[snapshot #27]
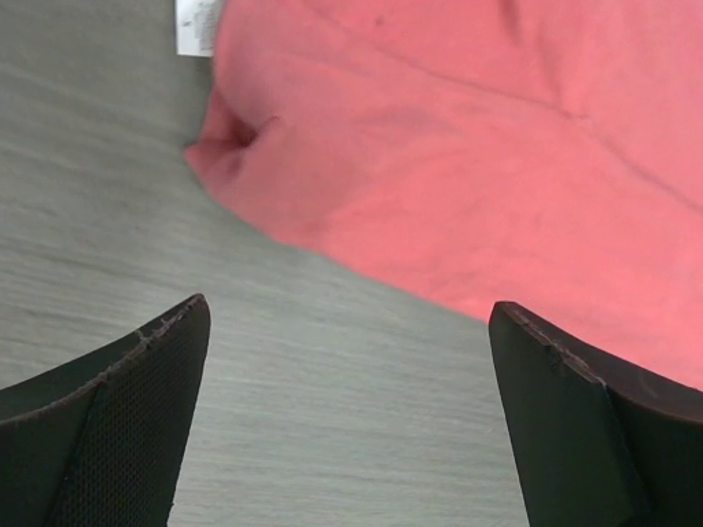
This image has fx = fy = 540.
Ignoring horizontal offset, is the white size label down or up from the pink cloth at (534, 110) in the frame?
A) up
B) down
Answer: A)
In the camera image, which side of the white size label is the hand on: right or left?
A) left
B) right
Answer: B)
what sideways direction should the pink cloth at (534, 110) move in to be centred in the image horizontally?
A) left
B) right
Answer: A)
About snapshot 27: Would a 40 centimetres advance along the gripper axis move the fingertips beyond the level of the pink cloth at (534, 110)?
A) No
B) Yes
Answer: B)
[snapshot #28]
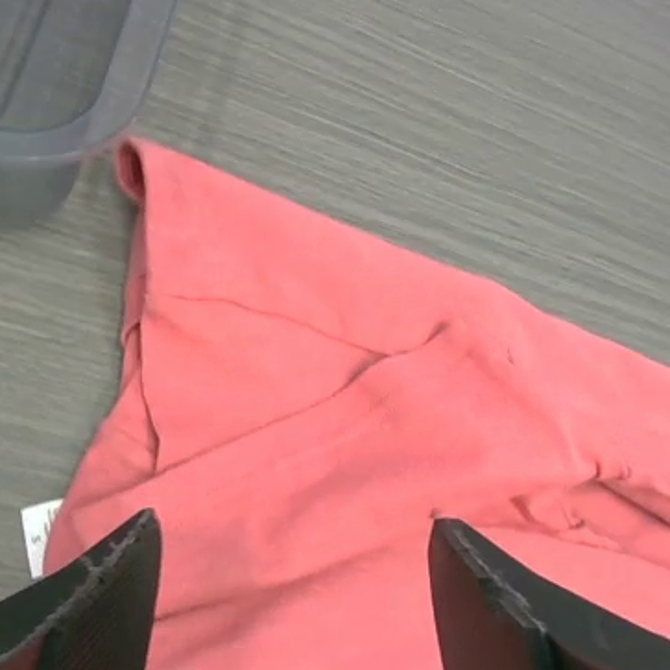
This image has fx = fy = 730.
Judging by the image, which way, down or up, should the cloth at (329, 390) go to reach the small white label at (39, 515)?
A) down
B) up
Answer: A)
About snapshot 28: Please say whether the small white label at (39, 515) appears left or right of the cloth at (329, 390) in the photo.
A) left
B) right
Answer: A)
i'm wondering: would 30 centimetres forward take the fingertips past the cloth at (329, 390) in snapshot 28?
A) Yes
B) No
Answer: A)
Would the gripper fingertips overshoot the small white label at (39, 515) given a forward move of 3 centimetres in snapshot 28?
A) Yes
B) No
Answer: B)
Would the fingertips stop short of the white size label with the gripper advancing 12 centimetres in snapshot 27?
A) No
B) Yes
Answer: B)
